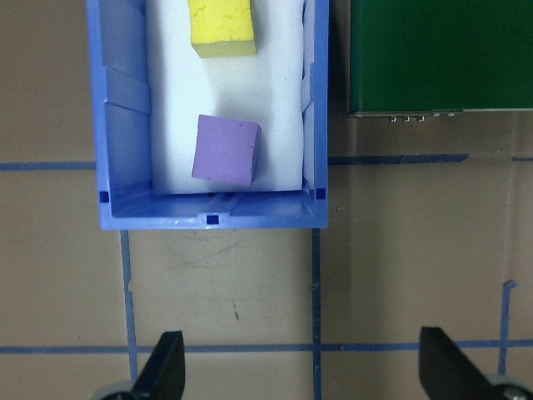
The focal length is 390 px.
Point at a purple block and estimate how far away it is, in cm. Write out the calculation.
Pixel: (226, 150)
Edge pixels: (221, 182), (230, 118)
Span in pixels = √((230 - 221)² + (182 - 118)²) = 65 px
Actual span ≈ 6.3 cm
Depth = focal length · actual span / span in pixels = 390 · 6.3 / 65 = 37.8 cm
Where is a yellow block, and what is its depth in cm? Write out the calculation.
Pixel: (221, 27)
Edge pixels: (191, 29), (252, 25)
Span in pixels = √((252 - 191)² + (29 - 25)²) = 61 px
Actual span ≈ 5.8 cm
Depth = focal length · actual span / span in pixels = 390 · 5.8 / 61 = 37.1 cm
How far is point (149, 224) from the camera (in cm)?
34.6
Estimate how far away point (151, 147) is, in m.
0.436
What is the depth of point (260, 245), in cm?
48.7
